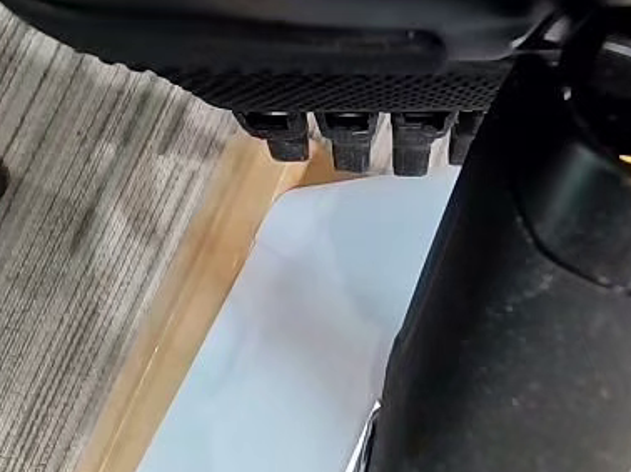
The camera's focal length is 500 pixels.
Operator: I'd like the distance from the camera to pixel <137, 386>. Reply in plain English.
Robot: Roughly 24.4 inches.
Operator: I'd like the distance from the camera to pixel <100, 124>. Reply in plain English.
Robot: Roughly 23.2 inches.
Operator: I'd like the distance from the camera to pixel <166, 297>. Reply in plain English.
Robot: Roughly 25.5 inches.
